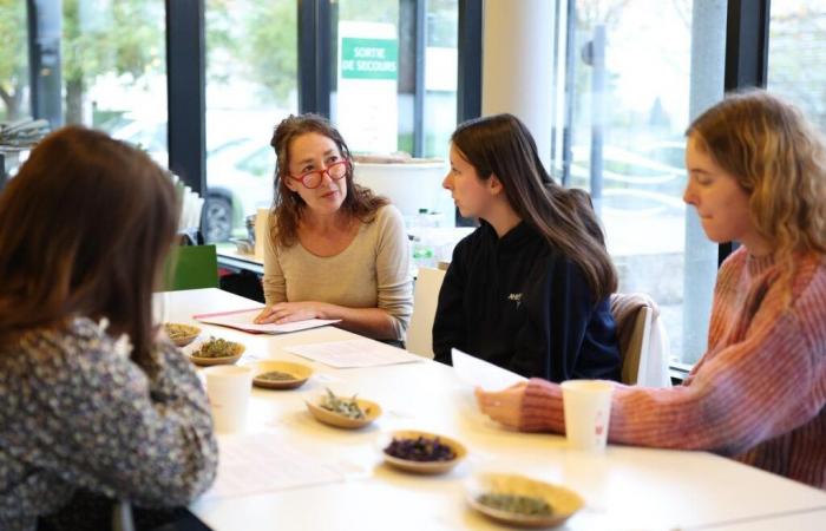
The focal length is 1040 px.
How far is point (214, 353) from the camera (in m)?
2.361
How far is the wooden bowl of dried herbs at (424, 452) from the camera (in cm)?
162.1
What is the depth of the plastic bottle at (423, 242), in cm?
394.5
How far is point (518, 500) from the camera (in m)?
1.436
